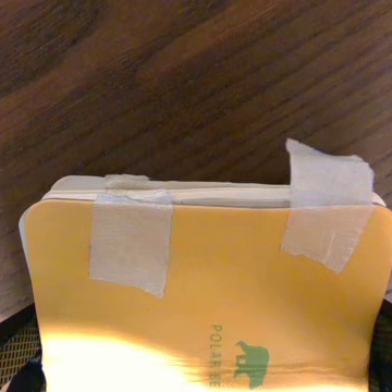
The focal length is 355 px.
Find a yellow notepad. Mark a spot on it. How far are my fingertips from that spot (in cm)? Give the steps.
Where the fingertips would meet: pixel (210, 324), depth ~ 9.5 cm
Yellow notepad: pixel (215, 305), depth ~ 7.6 cm
Forward = object depth - fingertip depth = 7.6 - 9.5 = -1.9 cm
Right of the fingertips ~ 0.1 cm
Down from the fingertips ~ -1.1 cm
Total distance = sqrt(forward**2 + right**2 + down**2) = sqrt((-1.9)**2 + 0.1**2 + (-1.1)**2) = 2.2 cm
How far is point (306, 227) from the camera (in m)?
0.073
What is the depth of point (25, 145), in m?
0.087
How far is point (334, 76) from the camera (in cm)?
8.3
